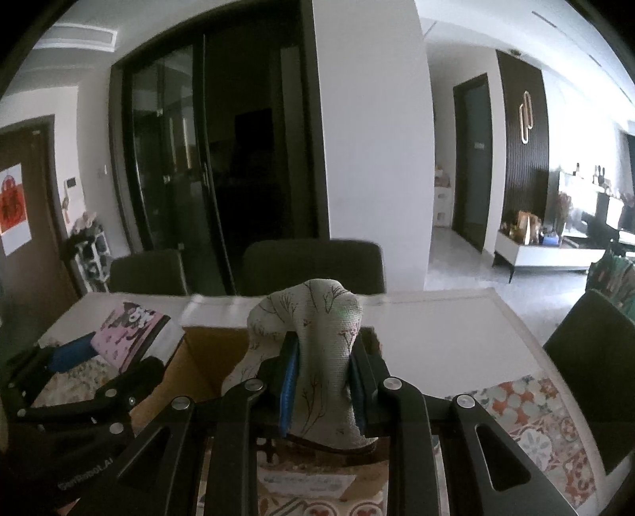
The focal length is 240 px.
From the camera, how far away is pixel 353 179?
3.984ft

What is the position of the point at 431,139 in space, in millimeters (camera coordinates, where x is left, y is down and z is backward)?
(-591, -719, -1072)

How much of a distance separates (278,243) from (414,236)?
3.197 ft

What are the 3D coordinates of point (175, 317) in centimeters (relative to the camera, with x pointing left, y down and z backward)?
(36.7, 11.0, -53.1)

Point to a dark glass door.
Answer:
(218, 158)

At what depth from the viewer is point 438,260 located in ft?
7.693

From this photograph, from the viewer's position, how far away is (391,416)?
0.066 metres

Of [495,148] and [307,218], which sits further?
[495,148]

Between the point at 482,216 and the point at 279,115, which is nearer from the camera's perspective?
the point at 279,115

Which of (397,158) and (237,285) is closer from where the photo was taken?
(397,158)

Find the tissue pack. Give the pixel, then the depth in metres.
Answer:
[131, 333], 0.120 metres

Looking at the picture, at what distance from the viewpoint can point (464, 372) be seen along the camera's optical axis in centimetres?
33.4

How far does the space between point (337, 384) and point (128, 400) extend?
0.344ft

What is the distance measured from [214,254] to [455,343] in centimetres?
159.8

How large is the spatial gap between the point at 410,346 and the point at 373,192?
1.013 meters

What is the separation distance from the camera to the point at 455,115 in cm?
241.3

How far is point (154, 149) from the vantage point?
4.152ft

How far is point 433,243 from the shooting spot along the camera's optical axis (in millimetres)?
2761

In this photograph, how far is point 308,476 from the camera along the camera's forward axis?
125mm
